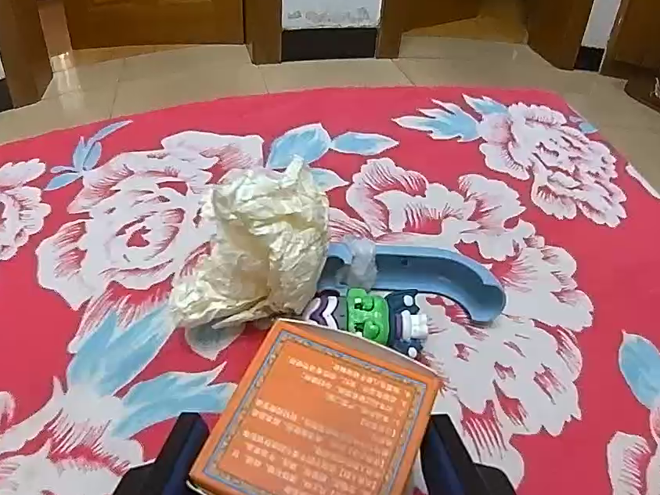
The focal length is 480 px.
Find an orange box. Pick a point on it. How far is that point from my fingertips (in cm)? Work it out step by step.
Where the fingertips would meet: at (319, 426), depth ≈ 13.1 cm
Orange box: at (323, 446), depth ≈ 10.1 cm
Forward = object depth - fingertip depth = 10.1 - 13.1 = -3.0 cm
Right of the fingertips ≈ 0.1 cm
Down from the fingertips ≈ -0.3 cm
Total distance = √(forward² + right² + down²) = √((-3.0)² + 0.1² + (-0.3)²) = 3.0 cm
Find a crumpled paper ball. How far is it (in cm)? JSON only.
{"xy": [268, 254], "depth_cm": 14.0}
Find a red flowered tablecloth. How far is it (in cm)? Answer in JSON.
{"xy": [14, 379], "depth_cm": 15.8}
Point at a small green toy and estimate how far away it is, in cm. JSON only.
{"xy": [370, 320], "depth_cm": 16.2}
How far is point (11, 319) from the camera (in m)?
0.17
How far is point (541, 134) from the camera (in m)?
0.29
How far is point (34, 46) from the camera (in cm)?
133.0
